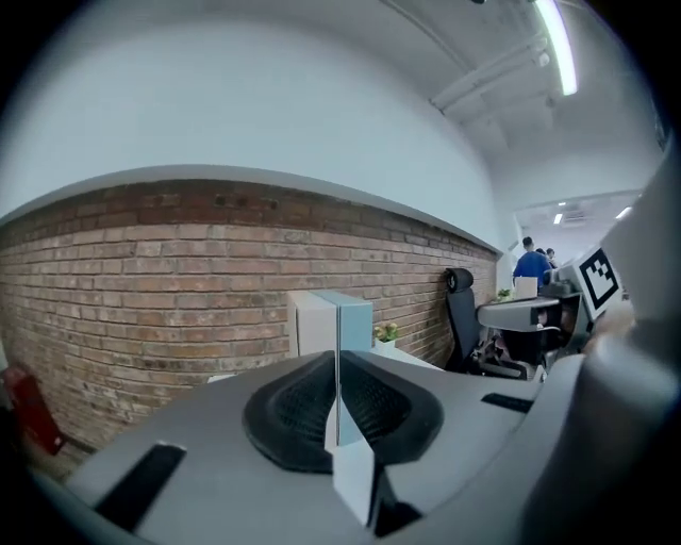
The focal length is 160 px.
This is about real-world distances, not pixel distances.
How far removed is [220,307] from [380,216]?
0.80 m

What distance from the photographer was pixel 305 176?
0.46 m

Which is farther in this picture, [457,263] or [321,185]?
[457,263]

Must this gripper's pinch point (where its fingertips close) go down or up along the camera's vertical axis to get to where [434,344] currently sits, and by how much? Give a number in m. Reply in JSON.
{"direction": "down", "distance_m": 0.466}

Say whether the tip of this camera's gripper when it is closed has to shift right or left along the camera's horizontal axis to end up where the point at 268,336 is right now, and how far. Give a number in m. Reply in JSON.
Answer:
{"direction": "left", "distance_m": 0.256}

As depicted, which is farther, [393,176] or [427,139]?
[427,139]

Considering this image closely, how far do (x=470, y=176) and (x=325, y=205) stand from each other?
1.63 metres

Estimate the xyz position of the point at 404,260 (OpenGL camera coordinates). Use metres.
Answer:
(0.383, 0.074, -0.856)

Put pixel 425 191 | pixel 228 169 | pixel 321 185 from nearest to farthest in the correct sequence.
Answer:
pixel 228 169 → pixel 321 185 → pixel 425 191

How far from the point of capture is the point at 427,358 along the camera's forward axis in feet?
3.21

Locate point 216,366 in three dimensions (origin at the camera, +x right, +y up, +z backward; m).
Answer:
(-0.431, -0.336, -0.450)

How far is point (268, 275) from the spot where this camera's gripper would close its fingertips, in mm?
508

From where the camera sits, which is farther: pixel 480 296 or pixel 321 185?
pixel 480 296

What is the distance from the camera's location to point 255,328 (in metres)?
0.52

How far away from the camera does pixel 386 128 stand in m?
0.64

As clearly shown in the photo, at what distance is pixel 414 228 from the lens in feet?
2.96

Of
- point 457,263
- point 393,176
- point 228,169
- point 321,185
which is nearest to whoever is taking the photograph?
point 228,169

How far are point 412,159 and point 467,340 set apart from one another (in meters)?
1.18

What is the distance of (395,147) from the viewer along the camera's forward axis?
655mm

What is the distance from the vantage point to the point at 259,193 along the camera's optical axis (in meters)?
0.53

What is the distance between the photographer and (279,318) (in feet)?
1.84

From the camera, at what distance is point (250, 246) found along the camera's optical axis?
0.52 m

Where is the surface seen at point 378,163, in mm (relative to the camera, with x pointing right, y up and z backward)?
(180, 473, -598)

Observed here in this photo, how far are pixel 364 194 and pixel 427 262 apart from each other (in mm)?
647

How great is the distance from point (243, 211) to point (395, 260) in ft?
2.41

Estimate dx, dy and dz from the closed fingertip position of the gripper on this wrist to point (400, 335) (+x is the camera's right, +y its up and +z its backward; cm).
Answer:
(35.5, -30.0, -72.9)

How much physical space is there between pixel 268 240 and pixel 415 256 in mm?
799
